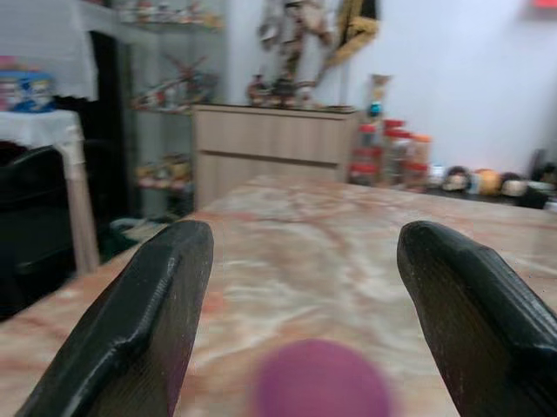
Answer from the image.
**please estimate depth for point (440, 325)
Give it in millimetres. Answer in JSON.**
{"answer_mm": 79}

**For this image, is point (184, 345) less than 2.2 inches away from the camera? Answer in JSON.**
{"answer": false}

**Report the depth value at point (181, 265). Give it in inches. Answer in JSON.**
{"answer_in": 2.9}

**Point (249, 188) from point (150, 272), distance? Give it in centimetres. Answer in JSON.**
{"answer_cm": 79.6}

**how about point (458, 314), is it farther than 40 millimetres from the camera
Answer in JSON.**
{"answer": true}

